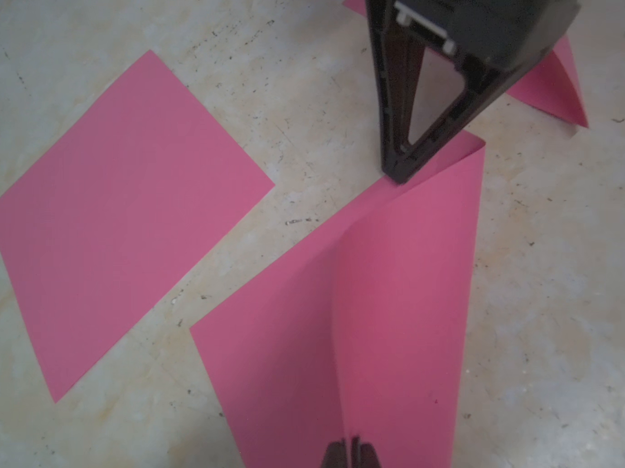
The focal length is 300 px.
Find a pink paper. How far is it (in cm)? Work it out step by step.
Pixel: (123, 205)
Edge pixels: (20, 307), (212, 115)
Apparent span = √((212 − 20)² + (307 − 115)²) = 272 px
Actual span ≈ 17.6 cm
Distance = focal length × actual span / apparent span = 300 × 17.6 / 272 = 19.4 cm
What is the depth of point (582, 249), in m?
0.14
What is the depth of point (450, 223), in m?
0.15
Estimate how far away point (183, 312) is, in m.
0.17
